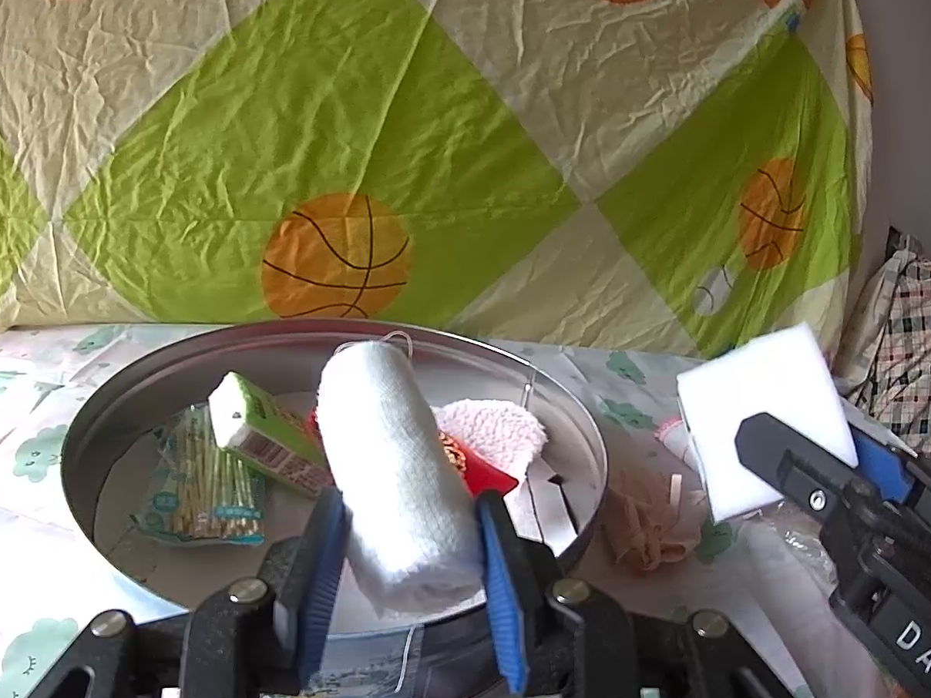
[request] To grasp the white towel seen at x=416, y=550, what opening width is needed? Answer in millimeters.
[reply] 28
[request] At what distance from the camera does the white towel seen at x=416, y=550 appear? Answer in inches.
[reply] 3.8
